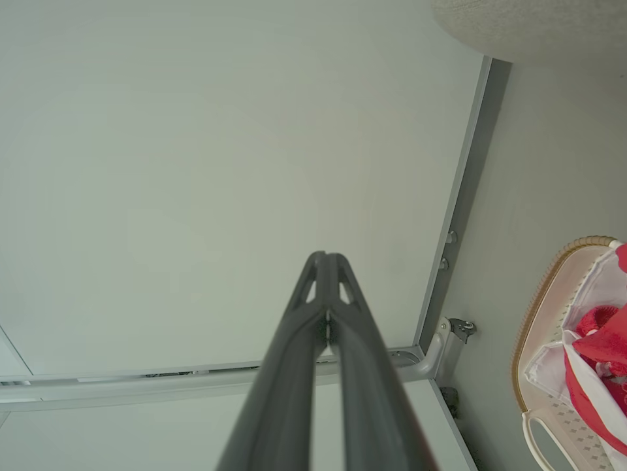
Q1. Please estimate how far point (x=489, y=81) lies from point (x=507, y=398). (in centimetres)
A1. Just about 68.6 centimetres.

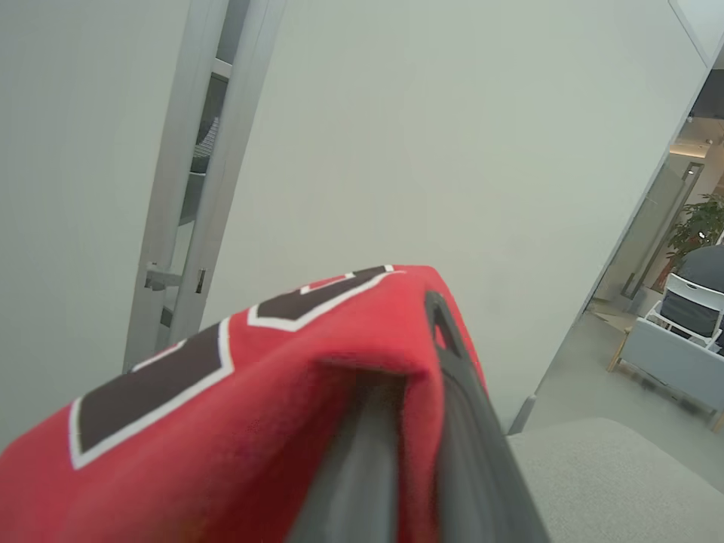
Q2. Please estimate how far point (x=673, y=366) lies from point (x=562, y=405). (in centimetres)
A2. Just about 85.6 centimetres.

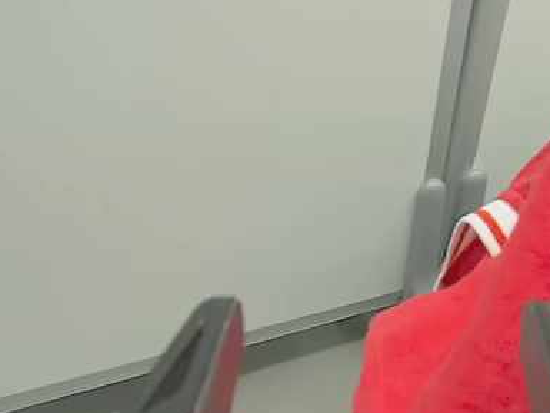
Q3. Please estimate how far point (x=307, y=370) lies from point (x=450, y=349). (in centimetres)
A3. Just about 71.9 centimetres.

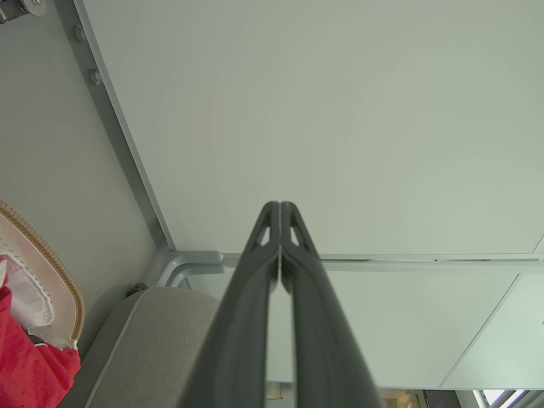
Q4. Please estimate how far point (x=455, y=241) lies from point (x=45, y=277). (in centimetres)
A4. Just about 92.4 centimetres.

